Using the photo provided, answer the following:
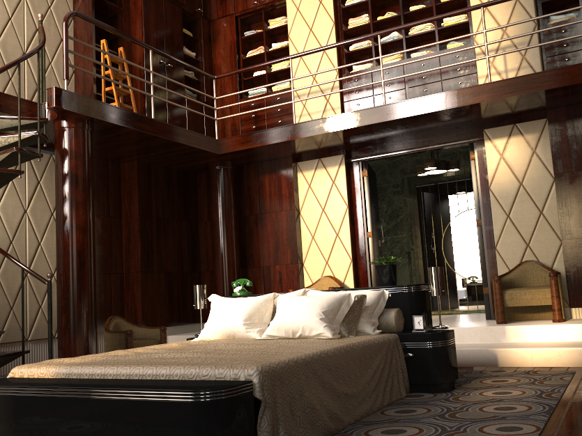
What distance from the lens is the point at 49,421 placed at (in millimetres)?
2518

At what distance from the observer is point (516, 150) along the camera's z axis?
5.93m

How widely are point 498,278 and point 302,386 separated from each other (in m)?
3.35

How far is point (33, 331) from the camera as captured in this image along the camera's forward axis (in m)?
5.61

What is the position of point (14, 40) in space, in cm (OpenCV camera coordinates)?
(-259, -167, 580)

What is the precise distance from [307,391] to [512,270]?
3.70 meters

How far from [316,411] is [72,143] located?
11.3ft

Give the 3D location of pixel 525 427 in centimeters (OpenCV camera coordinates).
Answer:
(102, 91, 268)

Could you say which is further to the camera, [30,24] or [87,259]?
[30,24]

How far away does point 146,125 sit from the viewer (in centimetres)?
571

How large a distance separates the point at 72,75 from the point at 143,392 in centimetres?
492

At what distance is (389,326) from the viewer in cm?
387

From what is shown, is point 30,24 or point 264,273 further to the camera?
point 264,273

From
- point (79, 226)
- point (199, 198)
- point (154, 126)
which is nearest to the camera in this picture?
point (79, 226)

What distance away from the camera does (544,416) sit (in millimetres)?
2893

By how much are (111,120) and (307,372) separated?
11.4 ft

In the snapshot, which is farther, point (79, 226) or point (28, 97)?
point (28, 97)

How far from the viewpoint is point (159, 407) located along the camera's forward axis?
2.25 metres

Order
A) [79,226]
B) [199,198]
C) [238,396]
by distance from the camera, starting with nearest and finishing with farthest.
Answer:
[238,396] → [79,226] → [199,198]

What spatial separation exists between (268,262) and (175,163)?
5.05 feet

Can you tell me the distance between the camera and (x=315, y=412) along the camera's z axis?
2.63m

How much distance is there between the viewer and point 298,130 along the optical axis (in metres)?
6.25

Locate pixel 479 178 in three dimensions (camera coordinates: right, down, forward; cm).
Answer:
(190, -40, 623)
